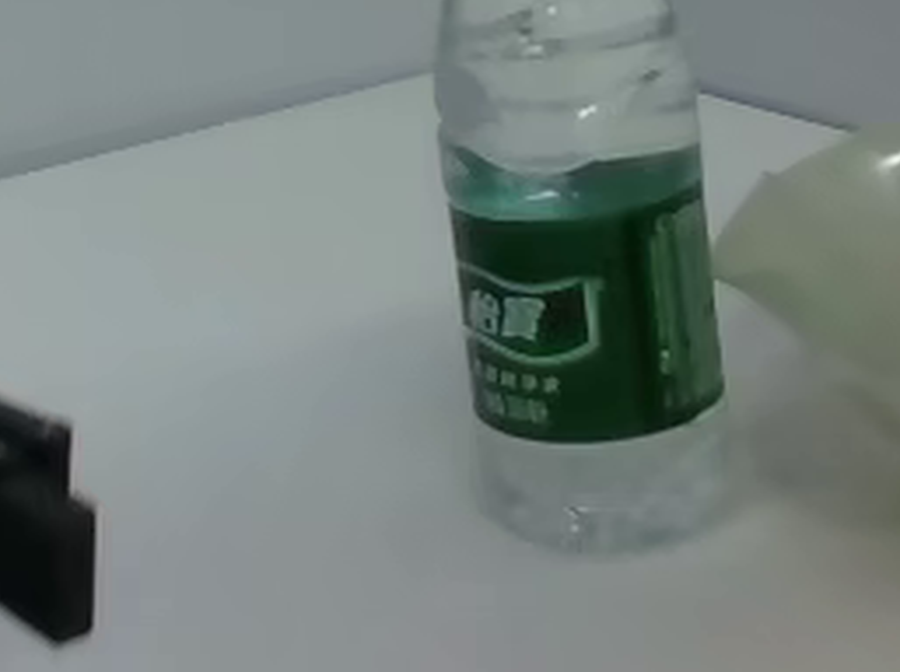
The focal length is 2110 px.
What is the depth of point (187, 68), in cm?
94.2
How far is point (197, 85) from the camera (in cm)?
94.5
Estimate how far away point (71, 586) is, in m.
0.344
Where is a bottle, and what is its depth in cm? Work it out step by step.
Pixel: (569, 85)
Endpoints: (446, 171), (697, 147)
Size in the image = √((697 − 446)² + (171 − 147)²) = 252 px
Actual size ≈ 5.6 cm
Depth = focal length × actual size / size in the image = 2110 × 5.6 / 252 = 46.9 cm
